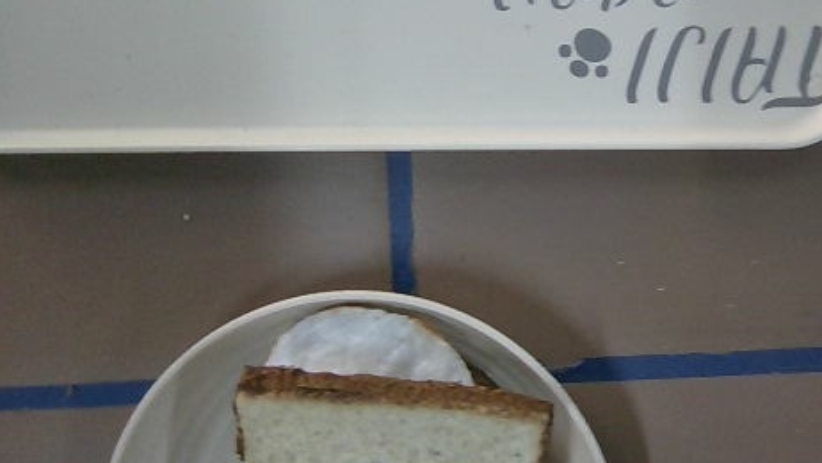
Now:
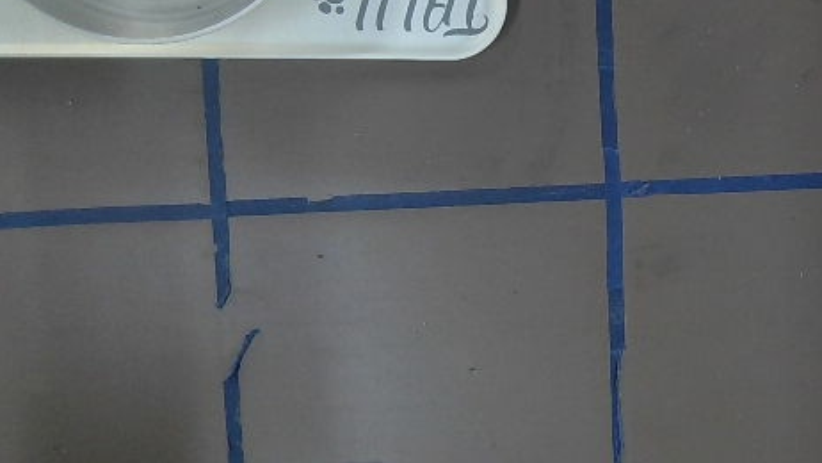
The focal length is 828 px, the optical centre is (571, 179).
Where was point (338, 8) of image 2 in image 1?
[600, 68]
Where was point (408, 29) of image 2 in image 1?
[707, 99]
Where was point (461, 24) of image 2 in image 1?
[791, 90]
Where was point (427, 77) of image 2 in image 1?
[735, 174]
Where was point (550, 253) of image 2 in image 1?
out of view
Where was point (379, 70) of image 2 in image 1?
[660, 163]
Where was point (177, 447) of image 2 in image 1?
out of view
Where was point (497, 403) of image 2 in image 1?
out of view
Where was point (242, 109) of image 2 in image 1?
[449, 224]
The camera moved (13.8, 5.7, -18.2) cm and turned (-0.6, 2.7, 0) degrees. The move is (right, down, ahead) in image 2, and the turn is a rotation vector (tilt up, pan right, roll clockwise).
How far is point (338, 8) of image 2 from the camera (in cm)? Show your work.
Match in image 1: (600, 68)
Lens distortion: small
Corrected for the turn = (600, 68) rotated by (0.6, -2.7, 0) degrees = (561, 59)
Disparity in x = 561 − 338 = 223 px
Pixels from centre = 561 − 571 = -10 px
Depth = (focal length × move right − pixels from centre × move ahead) / disparity = (828 × 13.8 − (-10) × (-18.2)) / 223 = (11426.4 − 182) / 223 = 11244.4 / 223 = 50.4 cm
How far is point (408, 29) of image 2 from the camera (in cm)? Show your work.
Match in image 1: (707, 99)
Lens distortion: small
Corrected for the turn = (707, 99) rotated by (0.6, -2.7, 0) degrees = (667, 91)
Disparity in x = 667 − 408 = 259 px
Pixels from centre = 667 − 571 = 96 px
Depth = (focal length × move right − pixels from centre × move ahead) / disparity = (828 × 13.8 − 96 × (-18.2)) / 259 = (11426.4 − (-1747.2)) / 259 = 13173.6 / 259 = 50.9 cm
